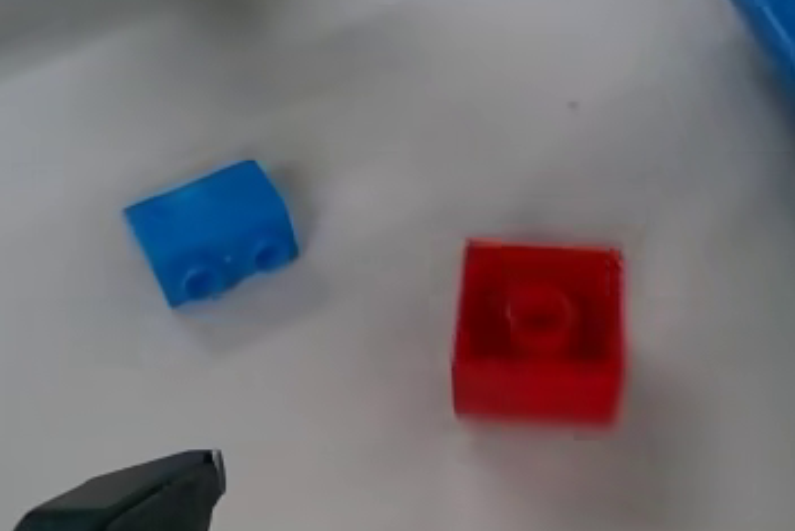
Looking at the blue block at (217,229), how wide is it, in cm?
3.0
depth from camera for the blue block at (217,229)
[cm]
18.8
